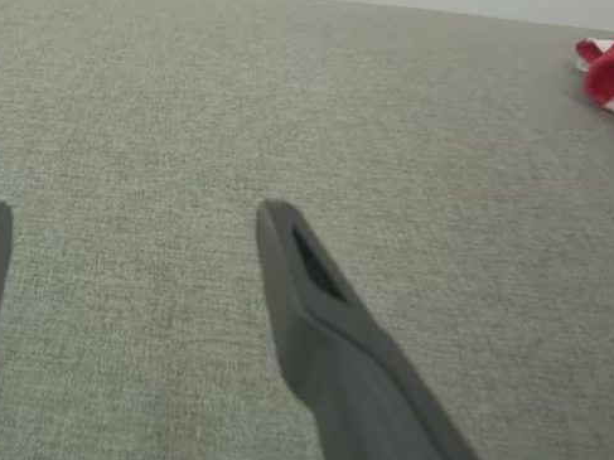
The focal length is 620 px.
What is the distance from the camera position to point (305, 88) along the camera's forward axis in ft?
0.978

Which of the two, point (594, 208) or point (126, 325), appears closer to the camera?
point (126, 325)

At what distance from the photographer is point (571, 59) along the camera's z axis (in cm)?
39.5

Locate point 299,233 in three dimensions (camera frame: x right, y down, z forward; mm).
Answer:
(-2, 1, 100)

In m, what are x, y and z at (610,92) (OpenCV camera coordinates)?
(0.140, -0.067, 0.335)

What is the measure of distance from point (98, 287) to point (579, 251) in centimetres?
17.1

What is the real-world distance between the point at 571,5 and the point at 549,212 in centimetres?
46.5

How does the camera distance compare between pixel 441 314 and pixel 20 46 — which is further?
pixel 20 46

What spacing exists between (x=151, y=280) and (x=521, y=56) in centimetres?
27.8

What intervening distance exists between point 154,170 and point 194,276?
0.173 ft

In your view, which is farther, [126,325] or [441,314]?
[441,314]

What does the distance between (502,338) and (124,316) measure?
4.57 inches

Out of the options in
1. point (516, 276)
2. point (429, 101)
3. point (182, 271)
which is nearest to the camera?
point (182, 271)

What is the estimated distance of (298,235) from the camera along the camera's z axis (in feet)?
0.327

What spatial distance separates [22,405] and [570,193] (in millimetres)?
223

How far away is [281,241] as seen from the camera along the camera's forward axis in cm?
9.8

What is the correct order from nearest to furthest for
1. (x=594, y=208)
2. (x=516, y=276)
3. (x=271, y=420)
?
(x=271, y=420)
(x=516, y=276)
(x=594, y=208)

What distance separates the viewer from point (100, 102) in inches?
10.06

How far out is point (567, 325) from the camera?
22.8 centimetres

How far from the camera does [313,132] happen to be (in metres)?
0.270

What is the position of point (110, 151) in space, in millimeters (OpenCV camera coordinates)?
(-76, -30, 232)

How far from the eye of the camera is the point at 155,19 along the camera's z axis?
13.24 inches

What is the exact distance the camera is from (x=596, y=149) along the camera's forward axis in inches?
12.24
